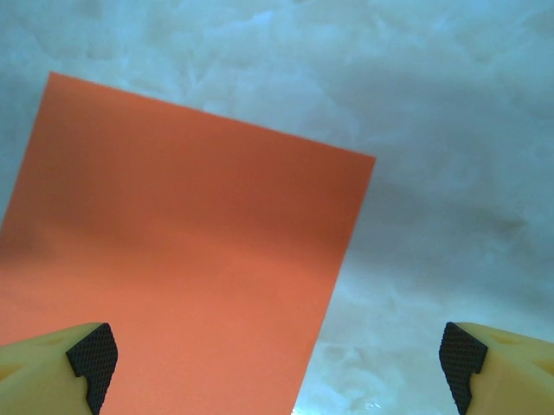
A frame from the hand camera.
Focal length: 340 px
**Checking: how far is the spot at column 478, row 335 from my camera right now? Measure in inches. Roughly is fine.**
3

**How far are the spot at column 162, row 119 and the spot at column 254, row 116 from each other? Measure in inches. Roughly is fine.**
2

**If I'm looking through this camera, how far away is the spot at column 254, row 116? Measure in inches. Roughly is fine.**
7

**Find the depth of the spot at column 162, row 119. Measure in inches. Roughly is fine.**
7

**What distance separates the spot at column 180, row 211 from the camera? Measure in inches. Roughly is fine.**
7

**whether the spot at column 41, row 347 is farther from the viewer than the spot at column 309, row 54
Return a boolean.**
false

